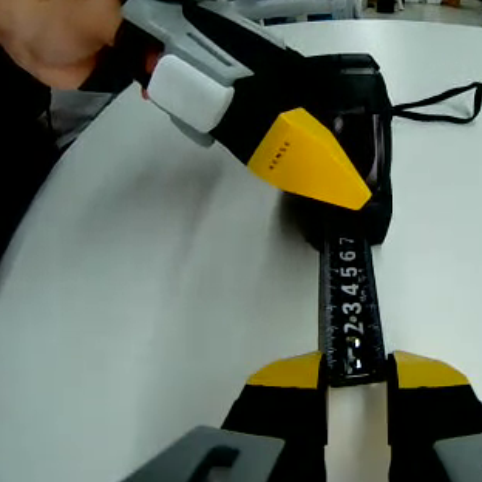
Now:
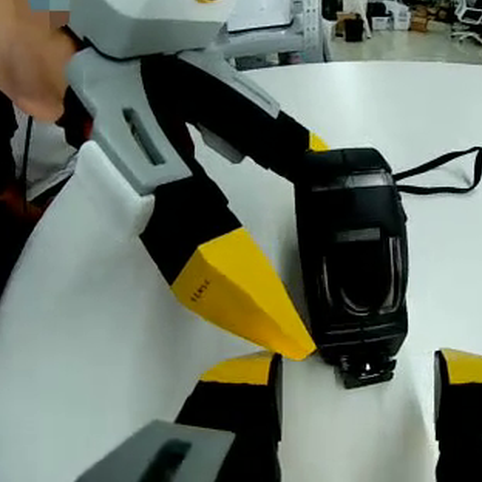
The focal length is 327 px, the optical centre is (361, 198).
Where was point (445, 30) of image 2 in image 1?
[478, 6]
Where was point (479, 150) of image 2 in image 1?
[479, 85]
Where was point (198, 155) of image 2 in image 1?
hidden
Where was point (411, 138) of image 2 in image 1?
[424, 86]
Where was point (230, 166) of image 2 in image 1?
hidden
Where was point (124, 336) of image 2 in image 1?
[131, 229]
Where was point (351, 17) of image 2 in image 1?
out of view
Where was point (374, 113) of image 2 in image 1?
[388, 60]
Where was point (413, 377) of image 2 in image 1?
[389, 270]
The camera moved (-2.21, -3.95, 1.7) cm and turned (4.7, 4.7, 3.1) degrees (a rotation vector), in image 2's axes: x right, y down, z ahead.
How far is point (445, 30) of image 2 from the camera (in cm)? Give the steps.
Same point in image 1: (478, 6)
Lens distortion: too large to triangulate
Depth by eye ≈ 464.3 cm
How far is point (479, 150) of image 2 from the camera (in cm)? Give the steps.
Same point in image 1: (479, 85)
Lens distortion: too large to triangulate
Depth by eye ≈ 25.8 cm
